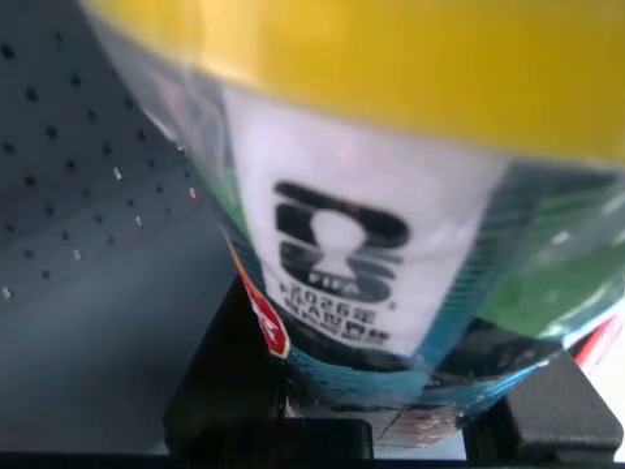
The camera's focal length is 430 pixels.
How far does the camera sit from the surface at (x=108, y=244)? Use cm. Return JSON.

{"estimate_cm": 33.1}

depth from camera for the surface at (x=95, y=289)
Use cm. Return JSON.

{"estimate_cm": 31.7}

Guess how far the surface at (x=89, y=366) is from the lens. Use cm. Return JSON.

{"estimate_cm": 28.0}

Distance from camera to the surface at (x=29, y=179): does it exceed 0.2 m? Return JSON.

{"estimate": true}

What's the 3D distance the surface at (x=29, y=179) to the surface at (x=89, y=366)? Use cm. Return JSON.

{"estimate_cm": 12.5}

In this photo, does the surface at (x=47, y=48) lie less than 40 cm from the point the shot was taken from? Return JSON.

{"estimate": true}

